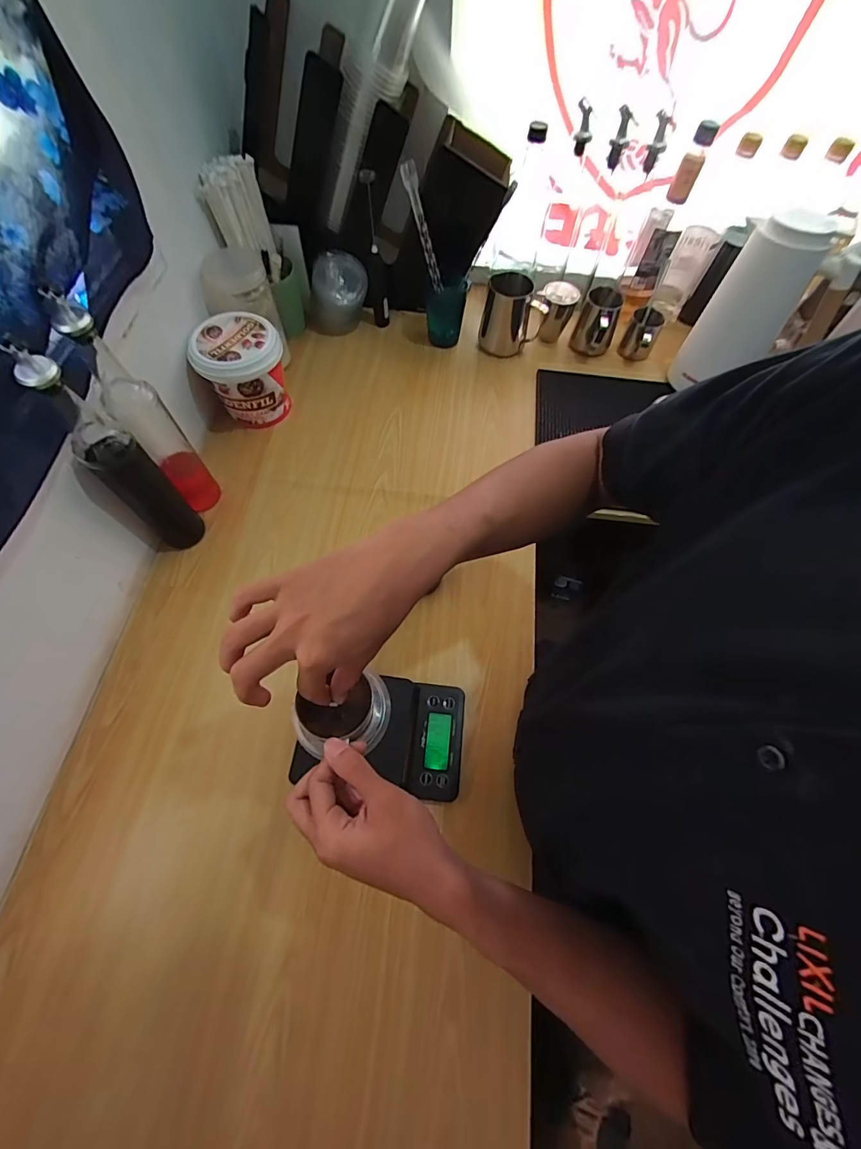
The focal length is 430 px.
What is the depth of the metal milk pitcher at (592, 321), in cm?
79.3
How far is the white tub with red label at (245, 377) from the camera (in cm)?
69.7
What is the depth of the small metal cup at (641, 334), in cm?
80.5
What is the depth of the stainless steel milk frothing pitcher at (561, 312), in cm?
80.8
